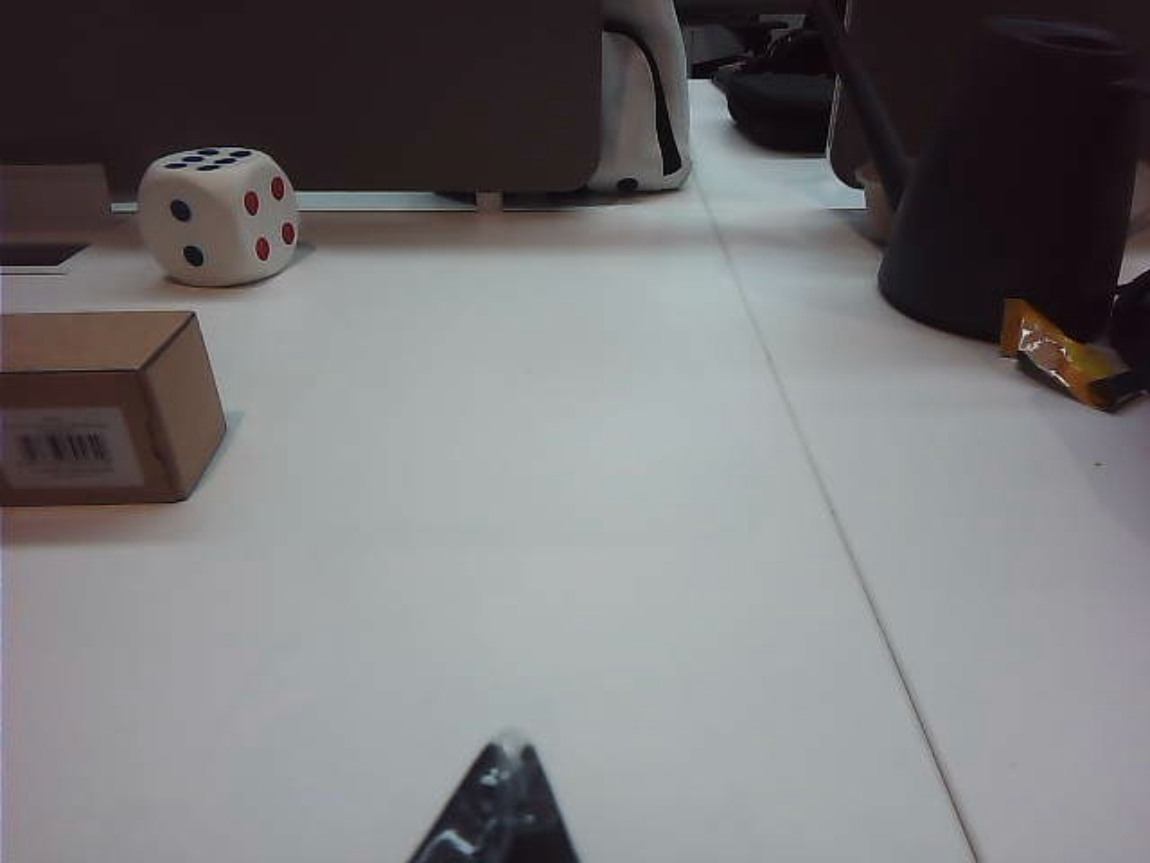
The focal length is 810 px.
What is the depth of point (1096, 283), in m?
0.488
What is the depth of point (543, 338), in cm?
51.9
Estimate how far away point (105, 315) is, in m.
0.387
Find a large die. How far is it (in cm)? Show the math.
Pixel: (218, 205)
Edges: (218, 148), (218, 284)
Span in pixels = 284 - 148 = 136 px
Real span ≈ 10.0 cm
Depth = focal length * real span / span in pixels = 810 * 10.0 / 136 = 59.6 cm
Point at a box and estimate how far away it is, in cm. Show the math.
Pixel: (110, 400)
Edges: (112, 313), (112, 502)
Span in pixels = 502 - 313 = 189 px
Real span ≈ 8.8 cm
Depth = focal length * real span / span in pixels = 810 * 8.8 / 189 = 37.7 cm
